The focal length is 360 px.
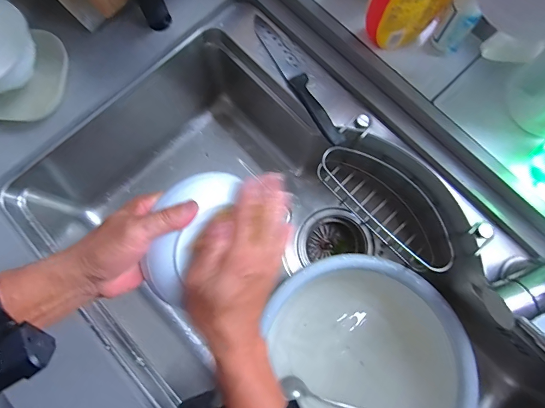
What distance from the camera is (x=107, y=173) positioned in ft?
2.01

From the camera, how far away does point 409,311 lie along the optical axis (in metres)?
0.59

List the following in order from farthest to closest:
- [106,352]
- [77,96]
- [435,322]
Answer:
1. [435,322]
2. [77,96]
3. [106,352]

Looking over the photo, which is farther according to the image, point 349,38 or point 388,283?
point 388,283

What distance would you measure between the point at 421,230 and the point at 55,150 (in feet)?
1.80

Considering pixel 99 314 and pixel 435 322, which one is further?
pixel 435 322

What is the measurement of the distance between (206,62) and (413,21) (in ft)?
1.03

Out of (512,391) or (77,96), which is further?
(512,391)

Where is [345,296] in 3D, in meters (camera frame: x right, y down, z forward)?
(0.125, 0.158, 0.623)

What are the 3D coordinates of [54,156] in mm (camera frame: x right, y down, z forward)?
(-306, -66, 496)

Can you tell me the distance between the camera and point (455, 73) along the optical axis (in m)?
0.46

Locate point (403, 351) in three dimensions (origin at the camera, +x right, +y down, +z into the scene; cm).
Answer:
(21.1, 23.7, 59.0)

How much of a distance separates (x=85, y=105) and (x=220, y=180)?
0.845ft

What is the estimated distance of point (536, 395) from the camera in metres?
0.56

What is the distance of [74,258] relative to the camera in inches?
12.33

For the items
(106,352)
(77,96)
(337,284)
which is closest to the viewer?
(106,352)

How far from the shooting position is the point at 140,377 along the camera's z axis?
0.44m

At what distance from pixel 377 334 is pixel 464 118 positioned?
0.37m

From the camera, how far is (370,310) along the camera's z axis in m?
0.62

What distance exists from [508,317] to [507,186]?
15.8cm

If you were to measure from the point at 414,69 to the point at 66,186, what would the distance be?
21.33 inches

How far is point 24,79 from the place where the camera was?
0.47 m

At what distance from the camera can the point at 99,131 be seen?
52.4cm
